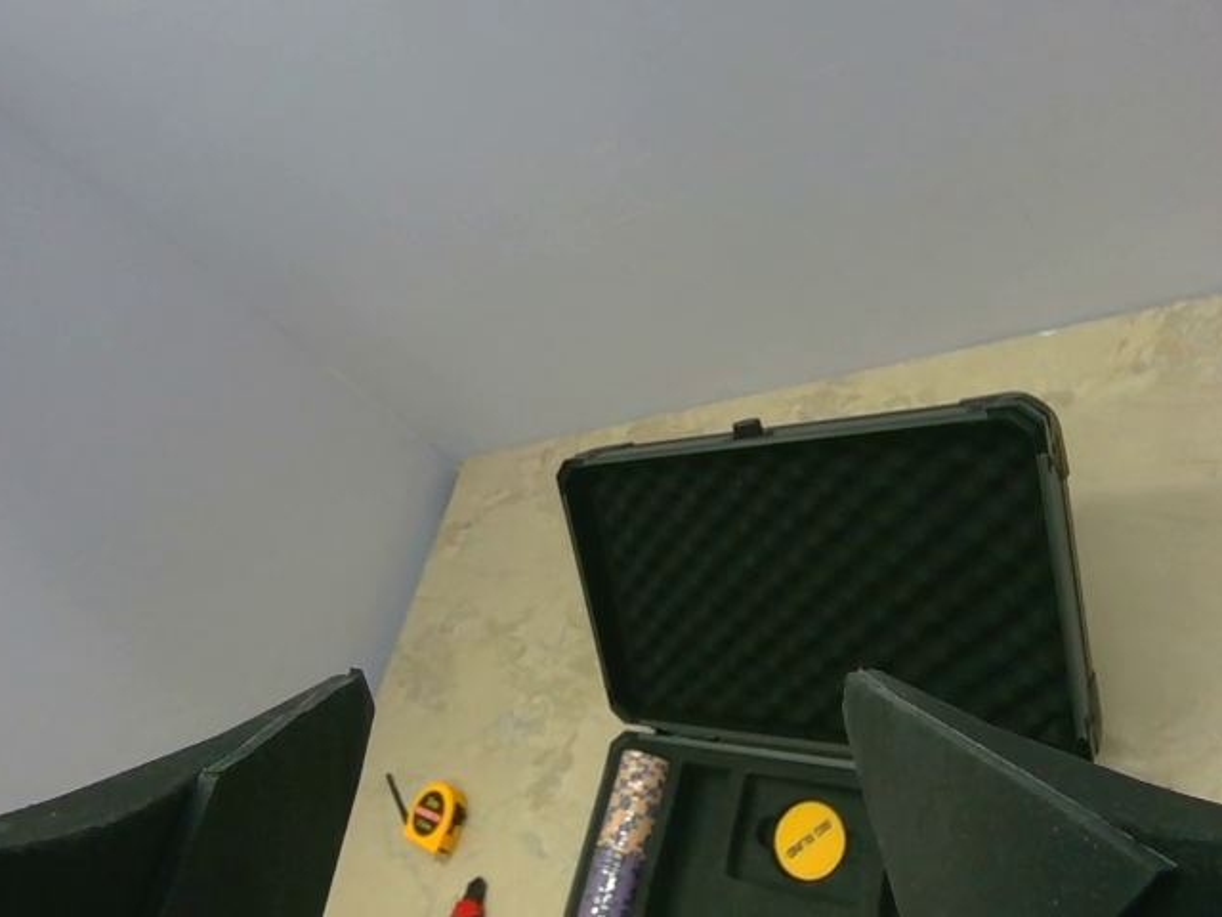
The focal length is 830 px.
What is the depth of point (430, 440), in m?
1.070
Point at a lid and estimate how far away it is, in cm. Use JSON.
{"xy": [810, 553], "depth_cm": 52.9}
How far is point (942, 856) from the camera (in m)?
0.101
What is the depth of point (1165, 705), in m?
0.487
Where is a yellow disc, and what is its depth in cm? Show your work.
Position in the image: (810, 831)
Endpoints: (783, 867), (835, 815)
Size in pixels = √((835 - 783)² + (867 - 815)²) = 74 px
Real size ≈ 4.8 cm
Distance from the camera = focal length × real size / size in pixels = 830 × 4.8 / 74 = 53.8 cm
